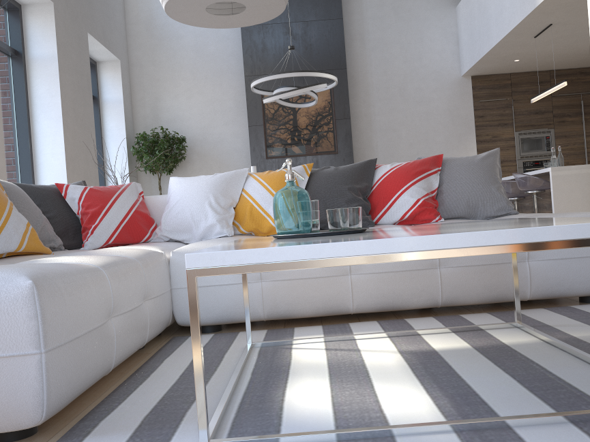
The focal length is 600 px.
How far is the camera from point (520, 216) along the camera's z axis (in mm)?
3249

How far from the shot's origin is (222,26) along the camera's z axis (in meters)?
2.93

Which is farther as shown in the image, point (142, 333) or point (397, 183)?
point (397, 183)

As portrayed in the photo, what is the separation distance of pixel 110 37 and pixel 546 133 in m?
6.51

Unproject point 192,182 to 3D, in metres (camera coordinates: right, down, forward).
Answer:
(-0.60, -0.22, 3.54)

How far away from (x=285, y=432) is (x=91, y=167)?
21.0 feet

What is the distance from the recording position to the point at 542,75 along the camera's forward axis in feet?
29.8

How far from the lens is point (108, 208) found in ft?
11.1

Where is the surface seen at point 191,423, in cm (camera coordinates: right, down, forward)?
(-26, 51, 152)

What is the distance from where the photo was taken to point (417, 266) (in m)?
2.77

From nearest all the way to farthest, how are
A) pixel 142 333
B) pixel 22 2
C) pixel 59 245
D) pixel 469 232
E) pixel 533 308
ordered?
pixel 469 232, pixel 142 333, pixel 533 308, pixel 59 245, pixel 22 2

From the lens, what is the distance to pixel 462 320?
2.61 m

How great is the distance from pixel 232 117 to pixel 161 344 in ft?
22.4

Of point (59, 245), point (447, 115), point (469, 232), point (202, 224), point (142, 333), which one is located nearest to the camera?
point (469, 232)

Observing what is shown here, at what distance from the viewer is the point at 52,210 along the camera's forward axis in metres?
3.36

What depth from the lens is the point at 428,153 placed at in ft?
29.9

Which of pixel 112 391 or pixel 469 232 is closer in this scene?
pixel 469 232

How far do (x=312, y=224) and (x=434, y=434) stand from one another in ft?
3.06

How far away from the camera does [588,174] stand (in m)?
6.07

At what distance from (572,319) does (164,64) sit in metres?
7.93

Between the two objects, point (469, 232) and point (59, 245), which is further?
point (59, 245)

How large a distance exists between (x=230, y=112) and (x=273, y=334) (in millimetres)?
6937

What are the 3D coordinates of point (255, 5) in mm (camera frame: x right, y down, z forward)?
(-174, -952, 2676)
